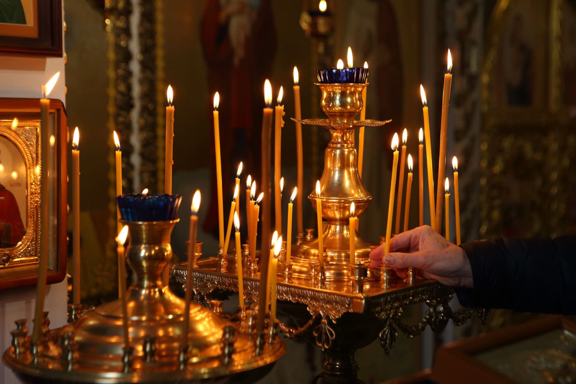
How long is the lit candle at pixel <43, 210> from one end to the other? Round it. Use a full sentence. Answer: Tip to tip, the lit candle at pixel <43, 210> measures about 0.3 meters.
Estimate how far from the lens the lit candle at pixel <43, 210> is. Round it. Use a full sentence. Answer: Relative to the camera, the lit candle at pixel <43, 210> sits at a depth of 1.2 meters.
